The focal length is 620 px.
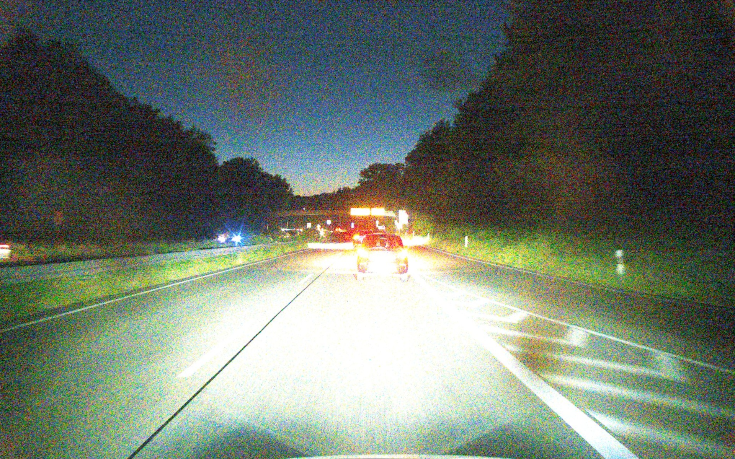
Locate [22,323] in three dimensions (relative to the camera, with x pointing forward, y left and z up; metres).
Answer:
(10.22, 5.80, -1.53)

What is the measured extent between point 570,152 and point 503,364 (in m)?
20.1

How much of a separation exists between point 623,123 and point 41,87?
4149 cm

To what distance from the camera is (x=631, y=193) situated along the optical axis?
23.7m

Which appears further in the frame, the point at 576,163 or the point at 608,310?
the point at 576,163

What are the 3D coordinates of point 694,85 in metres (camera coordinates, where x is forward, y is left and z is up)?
(20.55, -10.69, 4.44)

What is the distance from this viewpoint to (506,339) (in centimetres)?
910

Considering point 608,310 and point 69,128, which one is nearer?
point 608,310

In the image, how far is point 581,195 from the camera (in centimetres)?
2843

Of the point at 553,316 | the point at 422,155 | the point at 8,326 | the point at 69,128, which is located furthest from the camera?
the point at 422,155

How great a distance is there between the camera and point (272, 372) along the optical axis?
6773 mm

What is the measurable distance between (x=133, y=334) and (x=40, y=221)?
161 feet

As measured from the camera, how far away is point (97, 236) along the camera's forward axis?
5575 cm

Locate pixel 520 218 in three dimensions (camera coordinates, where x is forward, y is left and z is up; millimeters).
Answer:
(37158, -8805, 398)

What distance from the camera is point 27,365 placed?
23.2 ft

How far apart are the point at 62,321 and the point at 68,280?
261 centimetres

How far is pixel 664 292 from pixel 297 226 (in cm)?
6510

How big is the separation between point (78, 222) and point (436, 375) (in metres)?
55.7

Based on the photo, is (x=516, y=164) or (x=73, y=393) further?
(x=516, y=164)

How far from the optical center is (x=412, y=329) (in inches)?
390

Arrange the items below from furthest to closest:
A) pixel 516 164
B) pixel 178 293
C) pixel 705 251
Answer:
pixel 516 164 → pixel 705 251 → pixel 178 293

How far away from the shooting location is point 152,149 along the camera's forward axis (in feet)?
229

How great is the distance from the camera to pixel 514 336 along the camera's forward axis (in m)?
9.52
